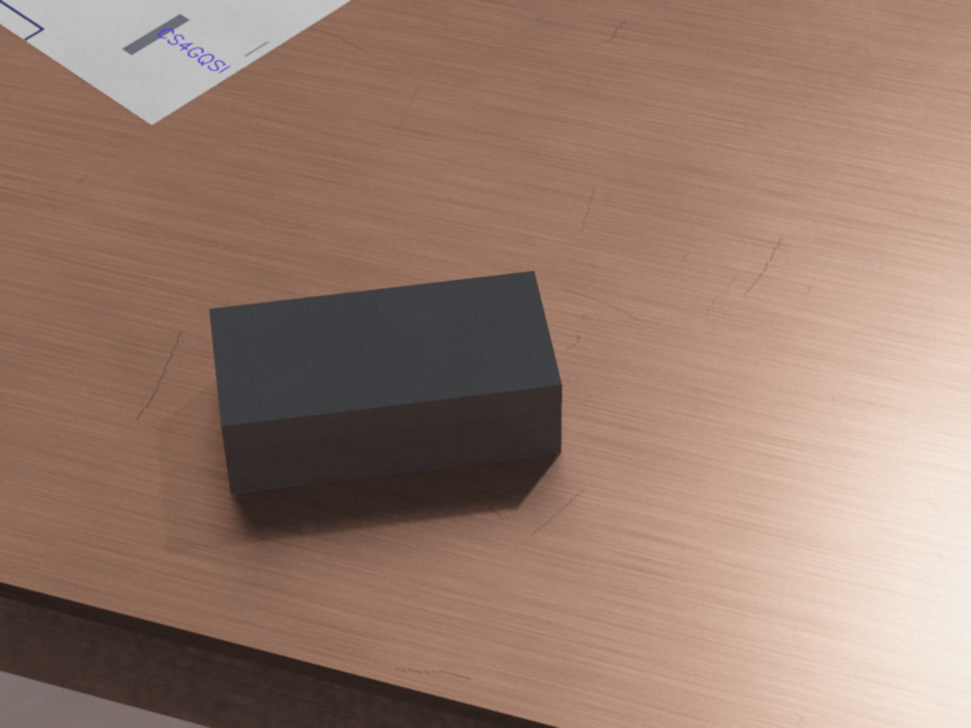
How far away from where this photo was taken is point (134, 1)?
59.6 cm

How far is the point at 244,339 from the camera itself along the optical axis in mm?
483

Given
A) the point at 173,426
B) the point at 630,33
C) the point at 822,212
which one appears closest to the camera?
the point at 173,426

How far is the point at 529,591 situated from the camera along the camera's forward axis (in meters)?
0.463

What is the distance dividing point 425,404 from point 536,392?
0.022 metres

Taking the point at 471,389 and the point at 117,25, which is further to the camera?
the point at 117,25

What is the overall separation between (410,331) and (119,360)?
6.8 cm

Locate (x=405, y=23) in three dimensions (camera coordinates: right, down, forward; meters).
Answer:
(-0.020, -0.084, 0.588)

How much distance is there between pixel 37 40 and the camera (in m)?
0.585

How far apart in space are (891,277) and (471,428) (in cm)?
10.7

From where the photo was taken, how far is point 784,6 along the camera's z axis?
0.591 metres

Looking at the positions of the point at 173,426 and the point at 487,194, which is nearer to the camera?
the point at 173,426

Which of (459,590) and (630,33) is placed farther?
(630,33)

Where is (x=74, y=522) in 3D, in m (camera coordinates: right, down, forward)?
(-0.082, 0.032, 0.477)

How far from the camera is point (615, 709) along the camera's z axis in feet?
1.453

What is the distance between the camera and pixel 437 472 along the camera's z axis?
48.5cm

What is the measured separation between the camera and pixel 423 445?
0.480 m

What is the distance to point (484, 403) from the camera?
0.474 m

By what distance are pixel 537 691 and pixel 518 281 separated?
3.63 inches

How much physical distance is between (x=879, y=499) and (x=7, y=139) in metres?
0.223

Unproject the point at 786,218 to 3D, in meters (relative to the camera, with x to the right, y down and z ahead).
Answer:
(0.068, -0.033, 0.536)

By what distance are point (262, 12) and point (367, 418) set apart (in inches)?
6.23

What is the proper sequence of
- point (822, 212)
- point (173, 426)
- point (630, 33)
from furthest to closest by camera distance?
point (630, 33) → point (822, 212) → point (173, 426)
